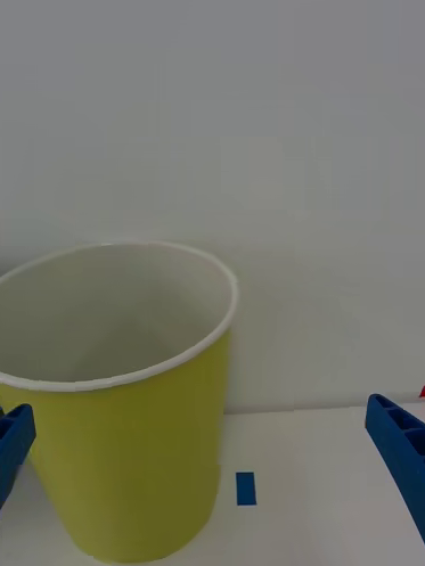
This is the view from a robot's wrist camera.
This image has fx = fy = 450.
<question>I want to know how far the light green bin located at (119, 408) is from the camera. (Unit: cm)</question>
<answer>27.2 centimetres</answer>
<question>Under 30 centimetres from the camera, the surface at (252, 220)?</question>
<answer>no</answer>
<question>depth from camera for the surface at (411, 62)
(Unit: cm)</question>
<answer>36.7 centimetres</answer>
<question>Please report the distance between the lens and the surface at (330, 197). (Unit: cm)</question>
<answer>41.9 centimetres</answer>
<question>Camera-to-surface at (258, 17) range? (Unit: cm)</question>
<answer>34.8 centimetres</answer>
<question>The light green bin located at (119, 408) to the surface at (258, 17), how far? (Unit: cm)</question>
<answer>30.8 centimetres</answer>
<question>Say how far the surface at (366, 142) is from the surface at (112, 49). (Unit: cm)</question>
<answer>22.8 centimetres</answer>
<question>Tell me: the surface at (162, 436) or the surface at (366, 142), which is nearer the camera?</question>
<answer>the surface at (162, 436)</answer>
